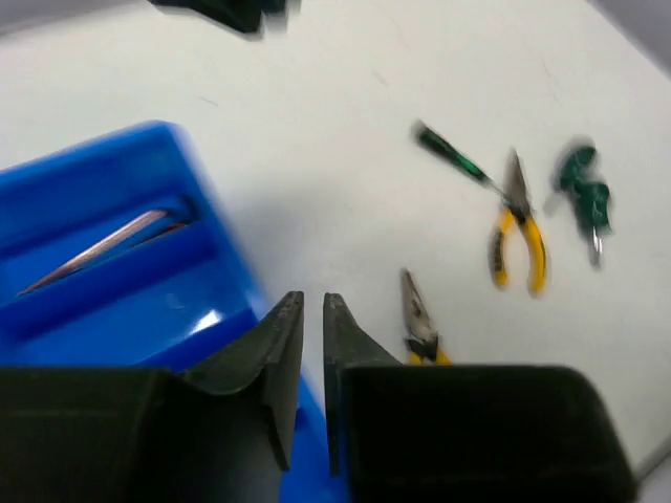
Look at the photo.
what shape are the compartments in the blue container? roughly rectangular
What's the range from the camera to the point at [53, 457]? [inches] 1.2 in.
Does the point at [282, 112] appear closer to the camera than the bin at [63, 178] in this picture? No.
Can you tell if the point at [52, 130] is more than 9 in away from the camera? Yes.
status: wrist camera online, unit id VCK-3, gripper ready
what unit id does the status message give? VCK-3
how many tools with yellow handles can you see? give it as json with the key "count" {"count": 2}
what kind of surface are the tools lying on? they're lying on a plain, whitish flat surface.
